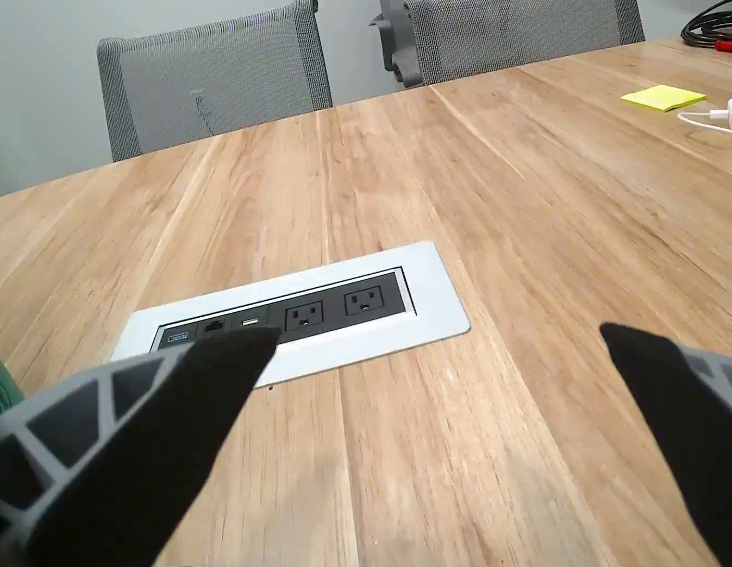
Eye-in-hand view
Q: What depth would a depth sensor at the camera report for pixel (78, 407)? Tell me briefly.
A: Somewhere near 0.081 m.
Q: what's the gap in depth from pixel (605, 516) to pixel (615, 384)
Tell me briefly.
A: Around 0.053 m, I think.
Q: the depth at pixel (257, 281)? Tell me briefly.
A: Maybe 0.443 m.
